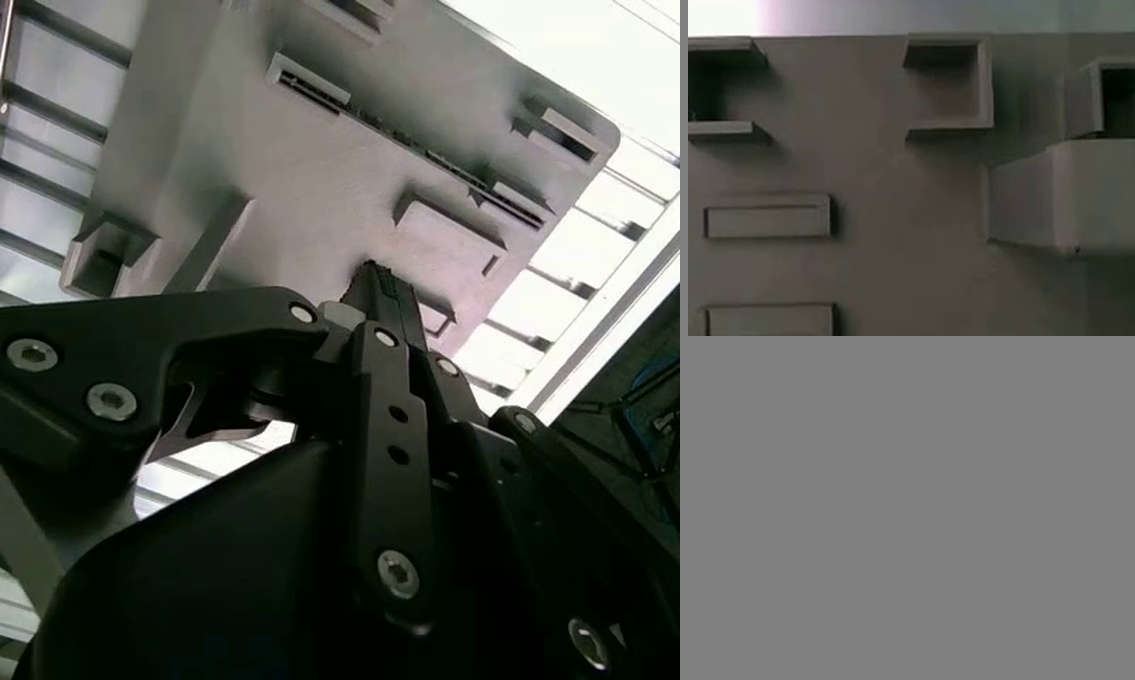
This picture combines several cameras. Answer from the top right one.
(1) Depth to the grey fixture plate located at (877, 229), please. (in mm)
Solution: Around 297 millimetres.
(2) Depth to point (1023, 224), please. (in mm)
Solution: Around 216 millimetres.
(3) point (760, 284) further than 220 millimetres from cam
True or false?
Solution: True.
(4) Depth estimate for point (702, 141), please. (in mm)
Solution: Around 277 millimetres.
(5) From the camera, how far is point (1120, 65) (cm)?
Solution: Around 27.1 centimetres.
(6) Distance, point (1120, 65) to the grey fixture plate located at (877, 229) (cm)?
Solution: Around 12.1 centimetres.
